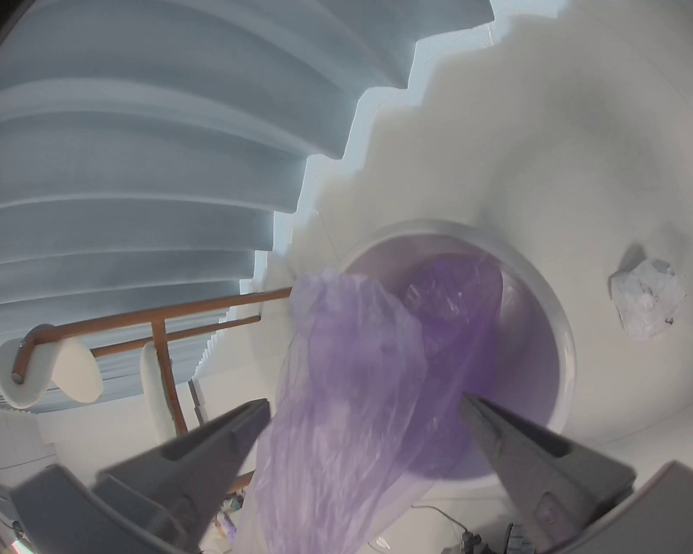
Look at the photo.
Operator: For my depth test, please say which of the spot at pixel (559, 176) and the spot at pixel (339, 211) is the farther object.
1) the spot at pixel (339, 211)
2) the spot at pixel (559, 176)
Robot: 1)
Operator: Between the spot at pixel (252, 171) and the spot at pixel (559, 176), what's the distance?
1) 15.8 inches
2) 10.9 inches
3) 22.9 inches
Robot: 3)
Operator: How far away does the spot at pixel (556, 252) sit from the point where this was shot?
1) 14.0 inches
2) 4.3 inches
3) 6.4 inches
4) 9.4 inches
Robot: 4)
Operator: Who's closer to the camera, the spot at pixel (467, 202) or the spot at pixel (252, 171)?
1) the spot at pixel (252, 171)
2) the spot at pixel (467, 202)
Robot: 2)
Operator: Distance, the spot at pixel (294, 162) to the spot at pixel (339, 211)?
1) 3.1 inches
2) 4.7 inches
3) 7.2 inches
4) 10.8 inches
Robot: 3)
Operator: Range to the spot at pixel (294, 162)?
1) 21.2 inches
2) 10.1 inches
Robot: 1)
